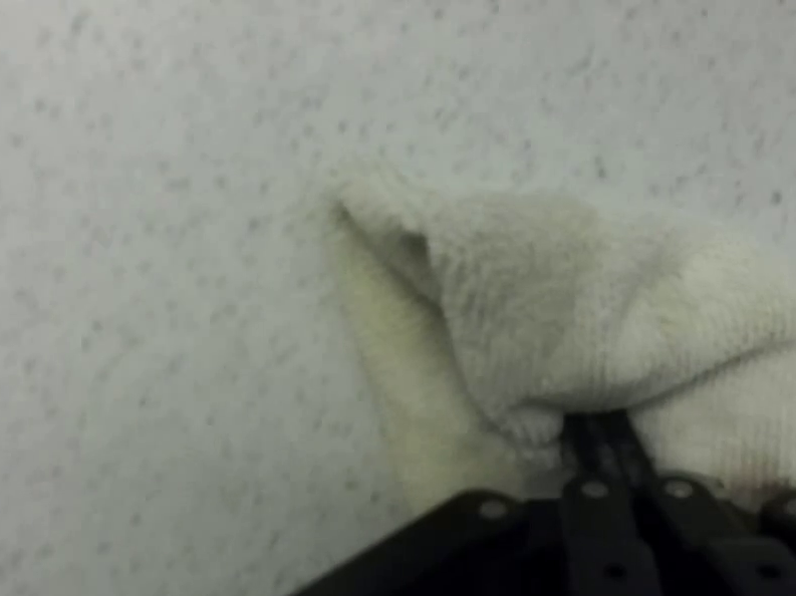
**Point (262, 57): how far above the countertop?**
0.0 cm

